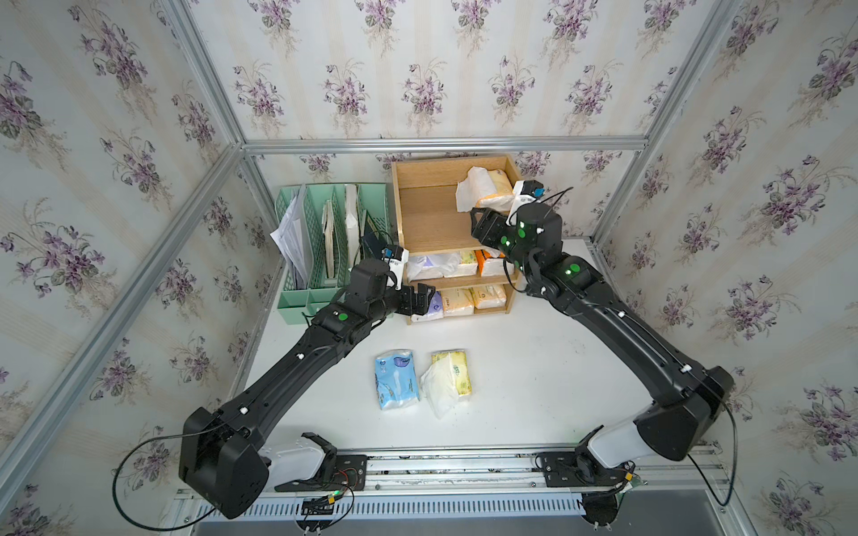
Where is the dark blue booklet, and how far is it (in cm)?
(374, 248), 103.4 cm
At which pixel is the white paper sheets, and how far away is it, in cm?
(299, 255), 91.1 cm
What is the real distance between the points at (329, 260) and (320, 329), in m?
0.556
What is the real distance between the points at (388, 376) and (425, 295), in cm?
29.6
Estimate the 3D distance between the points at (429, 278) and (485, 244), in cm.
28.4
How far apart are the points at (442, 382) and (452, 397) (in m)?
0.045
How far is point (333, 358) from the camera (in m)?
0.518
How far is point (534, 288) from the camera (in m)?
0.528
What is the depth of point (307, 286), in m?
0.982
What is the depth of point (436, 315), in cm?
95.9
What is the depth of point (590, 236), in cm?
127.2
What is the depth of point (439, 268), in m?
0.849
